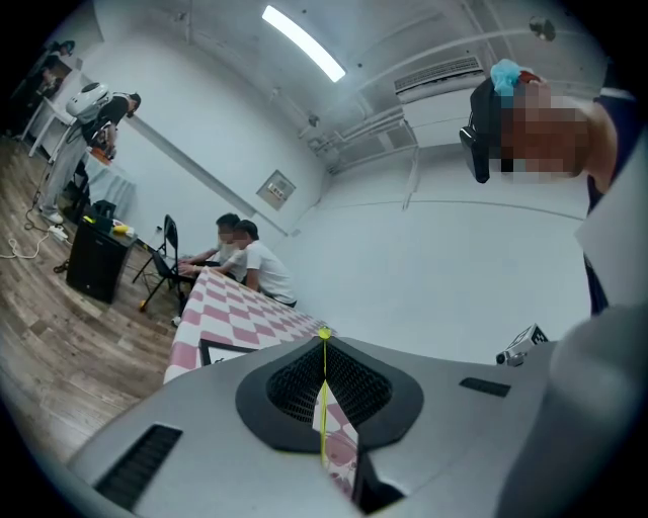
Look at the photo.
white wall (x, y) ... (424, 273)
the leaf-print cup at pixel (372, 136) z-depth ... not in view
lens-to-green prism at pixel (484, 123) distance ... not in frame
